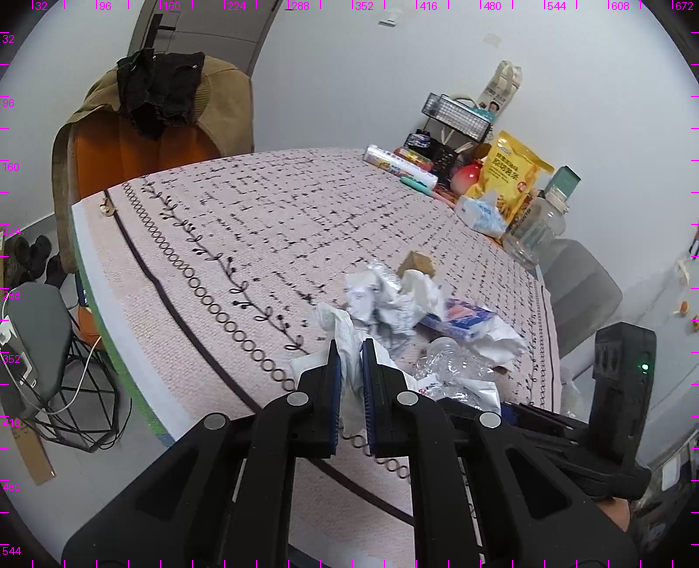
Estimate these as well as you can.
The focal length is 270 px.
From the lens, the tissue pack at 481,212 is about 57.6 centimetres away.
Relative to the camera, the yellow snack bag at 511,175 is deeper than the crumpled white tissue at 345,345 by 55.0 centimetres.
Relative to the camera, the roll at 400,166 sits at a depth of 63.6 centimetres.
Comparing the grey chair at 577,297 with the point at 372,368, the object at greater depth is the grey chair at 577,297.
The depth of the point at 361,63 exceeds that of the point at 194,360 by 82.8 centimetres.
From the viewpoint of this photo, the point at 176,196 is 27.7 centimetres away.
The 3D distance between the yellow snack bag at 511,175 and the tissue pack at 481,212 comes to 25.7 centimetres.
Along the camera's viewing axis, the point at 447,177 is 86.6 centimetres out.
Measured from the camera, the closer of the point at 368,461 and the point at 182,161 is the point at 368,461.
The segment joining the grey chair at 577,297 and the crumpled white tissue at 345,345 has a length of 99.7 centimetres.
